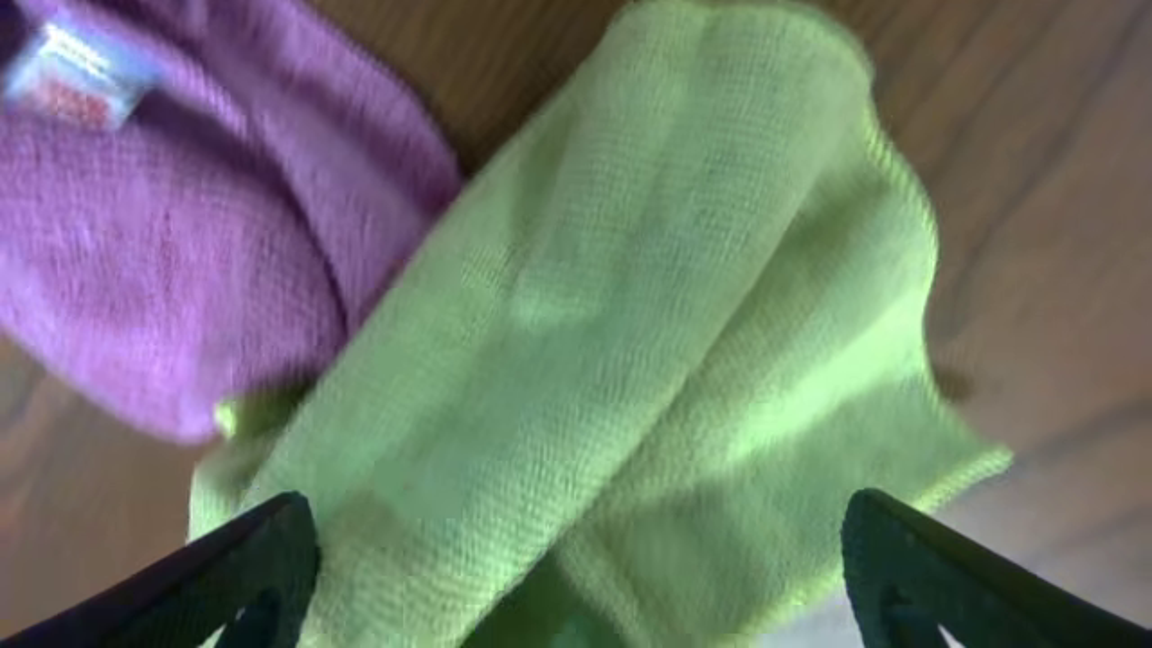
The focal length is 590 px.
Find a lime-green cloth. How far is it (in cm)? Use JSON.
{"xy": [629, 324], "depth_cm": 11.2}
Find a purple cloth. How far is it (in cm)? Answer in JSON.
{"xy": [162, 215], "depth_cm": 13.8}
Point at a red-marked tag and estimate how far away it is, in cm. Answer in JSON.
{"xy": [76, 72], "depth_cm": 13.2}
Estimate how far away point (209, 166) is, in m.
0.14
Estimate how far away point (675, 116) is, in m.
0.12
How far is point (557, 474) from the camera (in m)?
0.11
